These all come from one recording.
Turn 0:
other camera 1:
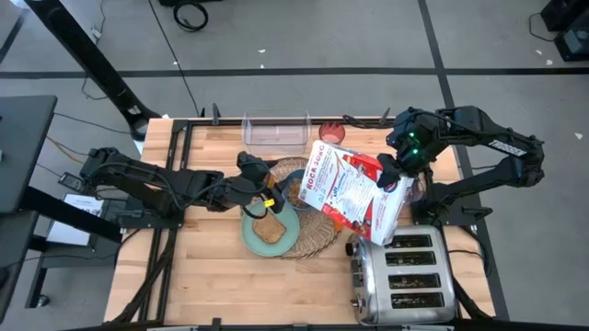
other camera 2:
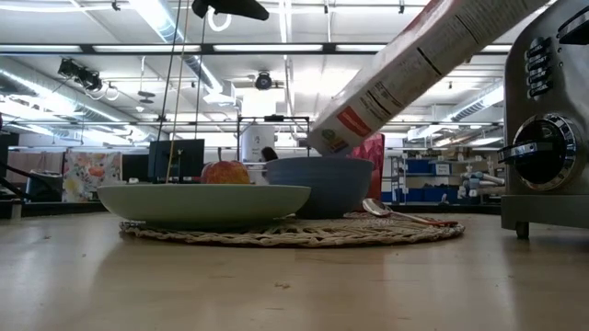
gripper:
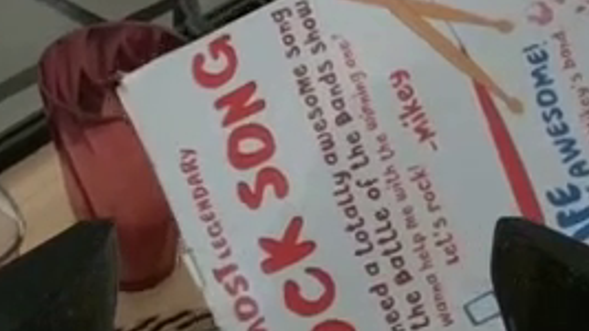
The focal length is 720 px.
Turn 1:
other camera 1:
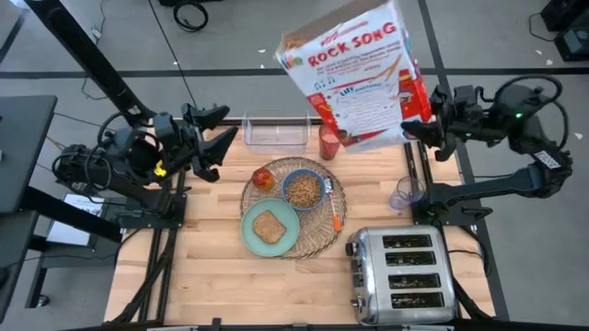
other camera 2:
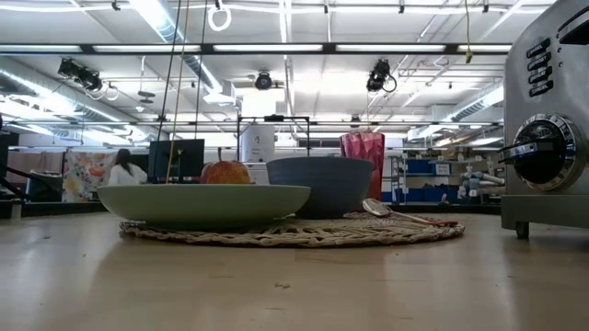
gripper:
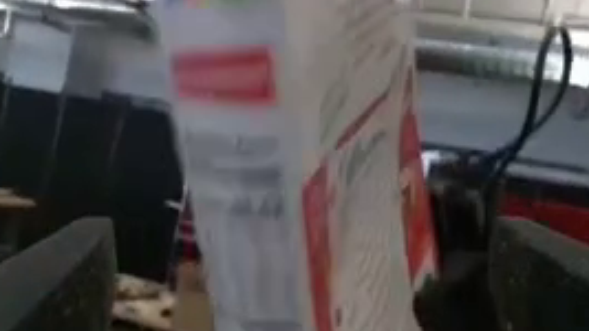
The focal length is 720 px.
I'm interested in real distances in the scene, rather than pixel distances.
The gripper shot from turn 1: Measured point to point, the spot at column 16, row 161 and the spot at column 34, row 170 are fifteen centimetres apart.
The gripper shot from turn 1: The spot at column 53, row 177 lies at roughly four hundred ninety-six centimetres from the camera.
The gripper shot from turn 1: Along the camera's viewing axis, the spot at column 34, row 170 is four hundred ninety-seven centimetres out.
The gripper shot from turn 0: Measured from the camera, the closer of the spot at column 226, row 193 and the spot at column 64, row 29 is the spot at column 226, row 193.
